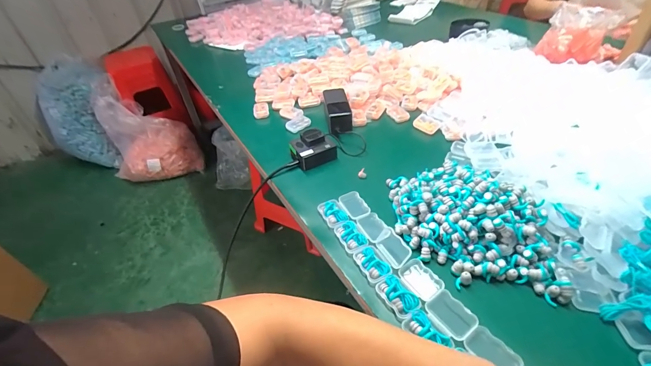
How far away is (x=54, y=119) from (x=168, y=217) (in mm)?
1065

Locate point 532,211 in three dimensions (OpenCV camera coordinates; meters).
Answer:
(0.288, 0.040, 0.441)

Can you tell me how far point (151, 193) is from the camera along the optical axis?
1.80 m

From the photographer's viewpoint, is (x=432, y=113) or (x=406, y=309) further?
(x=432, y=113)

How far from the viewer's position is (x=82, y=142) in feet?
6.51

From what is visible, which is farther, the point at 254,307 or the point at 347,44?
the point at 347,44

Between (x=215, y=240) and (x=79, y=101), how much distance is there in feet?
4.13

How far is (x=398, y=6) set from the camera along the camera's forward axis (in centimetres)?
140.5

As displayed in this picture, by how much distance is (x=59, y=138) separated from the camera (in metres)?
2.01

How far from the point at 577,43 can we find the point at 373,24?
706 mm

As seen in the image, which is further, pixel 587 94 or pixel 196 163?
pixel 196 163

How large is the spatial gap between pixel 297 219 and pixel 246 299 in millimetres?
257

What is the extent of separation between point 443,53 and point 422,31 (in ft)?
1.68

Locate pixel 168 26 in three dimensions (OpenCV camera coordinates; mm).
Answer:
(-784, -781, 1578)

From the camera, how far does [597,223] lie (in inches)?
16.87

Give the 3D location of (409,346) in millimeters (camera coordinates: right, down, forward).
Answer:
(76, 146, 284)

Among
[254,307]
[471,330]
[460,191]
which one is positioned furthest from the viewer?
[460,191]

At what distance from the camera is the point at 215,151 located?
2.01 m

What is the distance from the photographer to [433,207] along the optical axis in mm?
474

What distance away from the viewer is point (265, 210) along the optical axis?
1430mm

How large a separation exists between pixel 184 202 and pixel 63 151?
114.5 centimetres

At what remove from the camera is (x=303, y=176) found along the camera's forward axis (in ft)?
2.03

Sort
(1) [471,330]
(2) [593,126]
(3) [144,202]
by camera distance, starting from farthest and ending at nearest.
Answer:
(3) [144,202]
(2) [593,126]
(1) [471,330]
